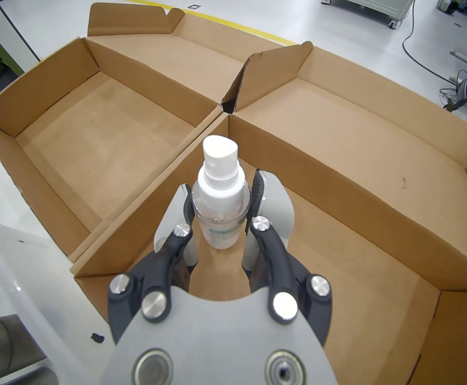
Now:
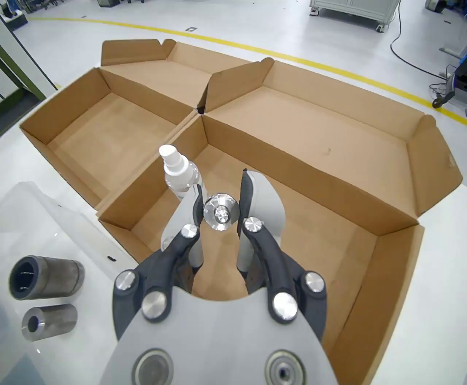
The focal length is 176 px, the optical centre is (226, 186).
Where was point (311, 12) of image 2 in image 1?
[322, 0]
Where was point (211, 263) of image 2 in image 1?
hidden
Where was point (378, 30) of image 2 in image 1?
[391, 26]
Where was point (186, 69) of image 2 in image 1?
[197, 48]
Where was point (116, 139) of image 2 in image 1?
[104, 136]
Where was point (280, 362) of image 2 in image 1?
on the gripper
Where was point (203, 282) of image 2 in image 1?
hidden
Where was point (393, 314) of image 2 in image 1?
out of view
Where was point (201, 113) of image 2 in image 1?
[229, 112]
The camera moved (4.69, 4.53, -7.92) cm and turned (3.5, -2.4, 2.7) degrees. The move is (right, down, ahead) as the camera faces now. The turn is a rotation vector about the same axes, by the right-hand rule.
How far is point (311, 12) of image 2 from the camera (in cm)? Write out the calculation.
In image 1: (322, 0)
Lens distortion: too large to triangulate
Depth by eye ≈ 189.7 cm
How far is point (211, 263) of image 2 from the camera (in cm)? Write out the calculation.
In image 1: hidden, so can't triangulate
Depth by eye ≈ 23.8 cm
